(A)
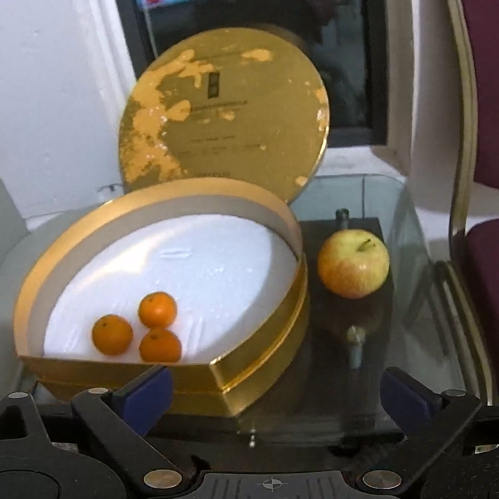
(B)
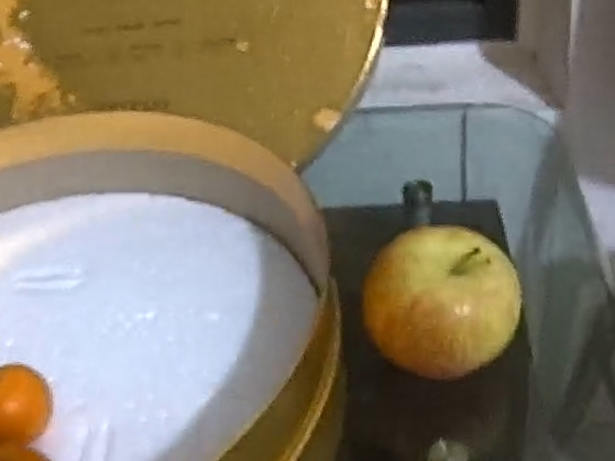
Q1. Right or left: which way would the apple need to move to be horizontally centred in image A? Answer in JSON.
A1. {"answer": "left"}

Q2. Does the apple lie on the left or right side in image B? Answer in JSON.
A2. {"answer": "right"}

